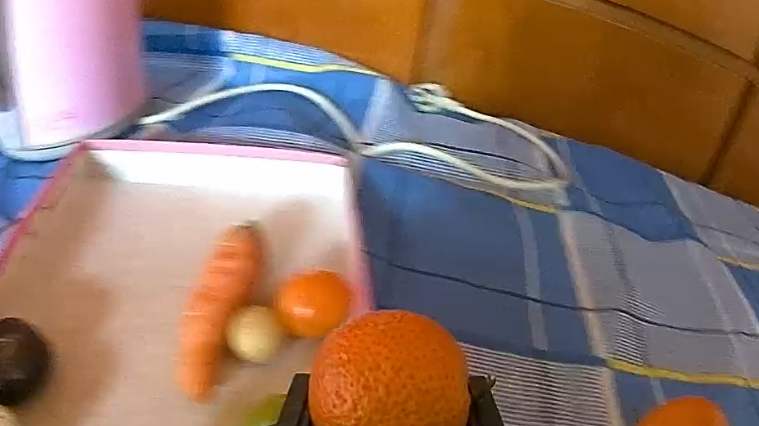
Please tell me whether the carrot or the orange seen at [389, 378] is farther from the camera.
the carrot
What does the pale round fruit seen at [257, 334] measure across?
1.1 in
Any idea how far the pale round fruit seen at [257, 334] is from the pink-edged tray seen at [102, 260]?
4.5 in
Straight-line distance, the pink kettle seen at [61, 79] to the carrot seen at [225, 286]?
8.8 in
What depth would a depth sensor at the camera report for the pale round fruit seen at [257, 334]?
8.4 in
Work out which of the pink-edged tray and the pink kettle is closer to the camera.
the pink-edged tray
